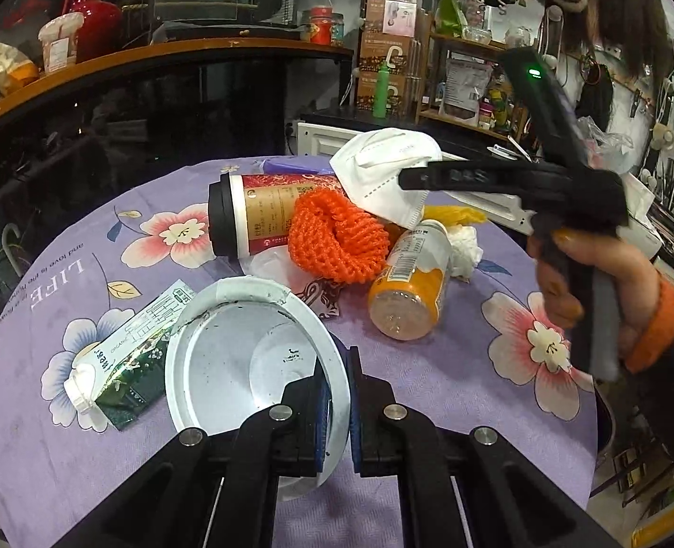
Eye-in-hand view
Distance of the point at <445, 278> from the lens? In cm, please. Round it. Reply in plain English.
23 cm from the camera.
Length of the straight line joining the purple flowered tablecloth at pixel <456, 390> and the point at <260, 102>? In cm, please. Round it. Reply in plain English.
I'd say 150 cm.
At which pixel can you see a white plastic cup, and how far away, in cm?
<241, 366>, 12 cm
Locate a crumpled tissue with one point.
<465, 248>
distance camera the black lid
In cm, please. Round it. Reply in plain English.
The black lid sits about 23 cm away.
